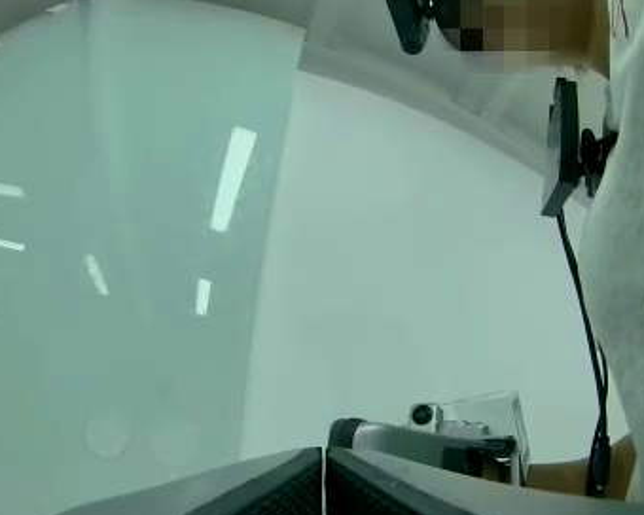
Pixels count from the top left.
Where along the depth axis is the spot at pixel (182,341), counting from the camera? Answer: 47.5 centimeters
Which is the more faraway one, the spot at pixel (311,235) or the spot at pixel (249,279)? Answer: the spot at pixel (311,235)
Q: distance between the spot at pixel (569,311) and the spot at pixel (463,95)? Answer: 123.9 centimeters
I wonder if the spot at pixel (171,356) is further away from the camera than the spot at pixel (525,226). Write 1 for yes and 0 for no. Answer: 0
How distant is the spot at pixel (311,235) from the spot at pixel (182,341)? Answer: 38.9 centimeters
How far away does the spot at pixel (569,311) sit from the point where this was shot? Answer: 93.3 centimeters
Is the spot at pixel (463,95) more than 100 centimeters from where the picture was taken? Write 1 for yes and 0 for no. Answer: 1
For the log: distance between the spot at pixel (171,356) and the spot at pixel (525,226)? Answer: 137.5 centimeters
